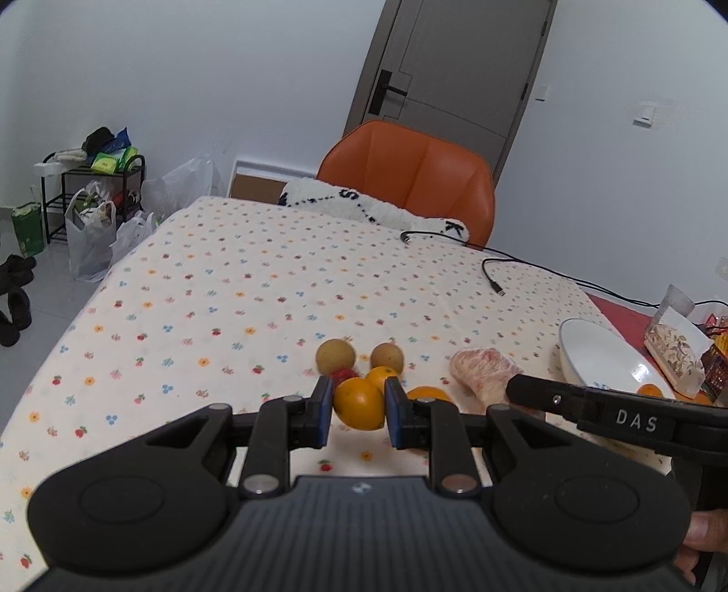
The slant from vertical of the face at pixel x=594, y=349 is 55°.
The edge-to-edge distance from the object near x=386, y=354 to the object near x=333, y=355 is 1.6 cm.
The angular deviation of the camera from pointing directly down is 60°.
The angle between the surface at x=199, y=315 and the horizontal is 0°.
